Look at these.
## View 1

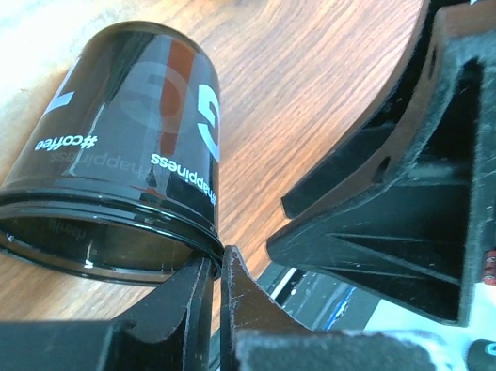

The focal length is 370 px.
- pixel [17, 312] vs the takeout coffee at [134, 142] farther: pixel [17, 312]
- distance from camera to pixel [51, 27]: 18 cm
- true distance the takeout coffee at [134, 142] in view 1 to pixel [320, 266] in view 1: 9 cm
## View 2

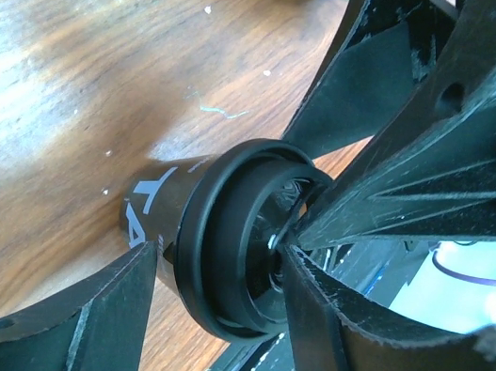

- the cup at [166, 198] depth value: 16 cm
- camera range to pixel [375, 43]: 15 cm
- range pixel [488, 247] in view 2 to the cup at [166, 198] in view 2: 69 cm
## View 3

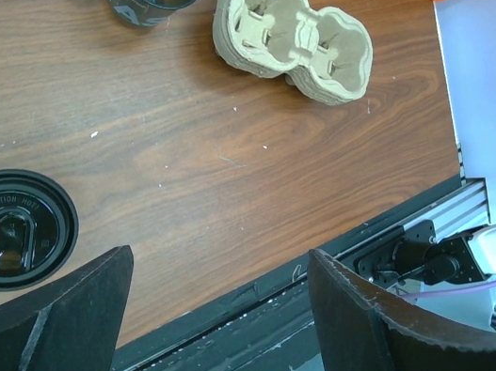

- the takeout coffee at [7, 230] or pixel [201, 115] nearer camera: the takeout coffee at [7, 230]
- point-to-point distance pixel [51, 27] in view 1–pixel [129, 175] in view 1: 12 cm
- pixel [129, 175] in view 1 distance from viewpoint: 11 cm
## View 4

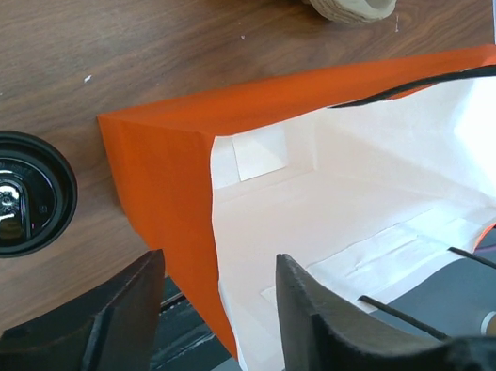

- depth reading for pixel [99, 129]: 36 cm
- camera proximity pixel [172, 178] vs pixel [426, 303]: pixel [172, 178]
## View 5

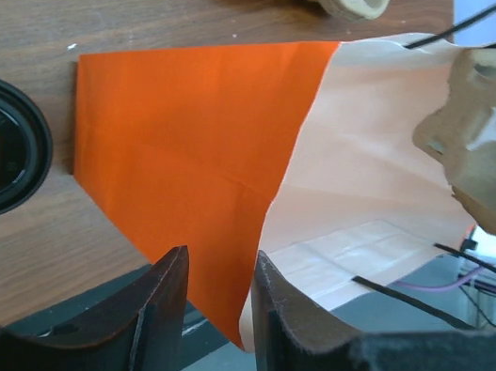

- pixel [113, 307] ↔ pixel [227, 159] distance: 8 cm
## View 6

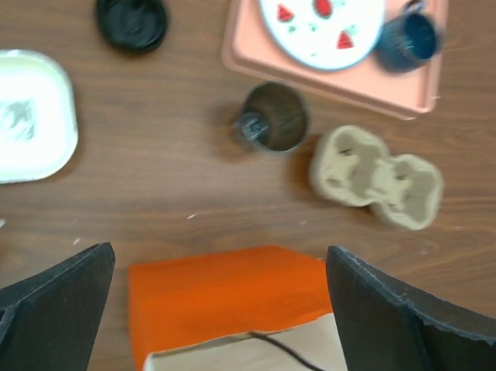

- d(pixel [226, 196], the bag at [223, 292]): 21 cm
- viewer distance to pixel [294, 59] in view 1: 30 cm
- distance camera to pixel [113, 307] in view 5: 8 cm
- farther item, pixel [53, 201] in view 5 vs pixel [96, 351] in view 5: pixel [53, 201] in view 5
